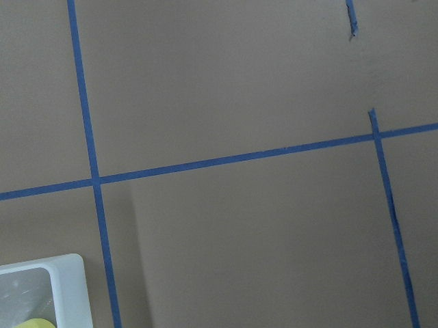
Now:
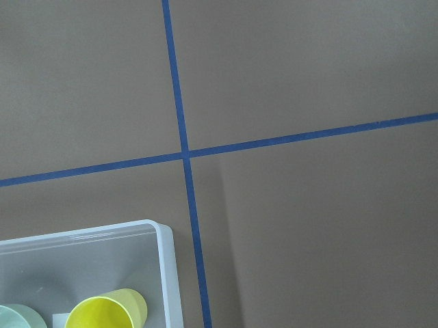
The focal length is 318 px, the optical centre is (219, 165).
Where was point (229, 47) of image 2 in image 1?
[142, 68]
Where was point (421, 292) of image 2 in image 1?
[318, 307]
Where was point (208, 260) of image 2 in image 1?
[120, 286]
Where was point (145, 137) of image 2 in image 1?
[53, 162]
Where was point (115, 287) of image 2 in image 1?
[25, 318]
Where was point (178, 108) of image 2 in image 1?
[88, 132]
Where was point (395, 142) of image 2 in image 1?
[301, 167]
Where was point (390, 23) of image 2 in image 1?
[300, 49]
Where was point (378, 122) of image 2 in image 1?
[286, 148]
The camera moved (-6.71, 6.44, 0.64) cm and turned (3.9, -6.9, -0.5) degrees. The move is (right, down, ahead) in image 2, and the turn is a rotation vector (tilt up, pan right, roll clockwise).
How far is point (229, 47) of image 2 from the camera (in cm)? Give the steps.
Match in image 1: (142, 68)
Lens distortion: small
Corrected for the turn = (142, 68) rotated by (-3.9, 6.9, 0.5) degrees = (183, 93)
Shift in x = 183 − 229 = -46 px
Pixels from centre = 183 − 219 = -36 px
Depth = (focal length × move right − pixels from centre × move ahead) / shift = (318 × (-6.71) − (-36) × 0.64) / (-46) = (-2133.78 − (-23.04)) / (-46) = -2110.74 / (-46) = 45.9 cm
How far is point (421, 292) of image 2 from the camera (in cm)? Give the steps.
Match in image 1: (318, 307)
Lens distortion: small
Corrected for the turn = (318, 307) rotated by (-3.9, 6.9, 0.5) degrees = (365, 343)
Shift in x = 365 − 421 = -56 px
Pixels from centre = 365 − 219 = 146 px
Depth = (focal length × move right − pixels from centre × move ahead) / shift = (318 × (-6.71) − 146 × 0.64) / (-56) = (-2133.78 − 93.44) / (-56) = -2227.22 / (-56) = 39.8 cm
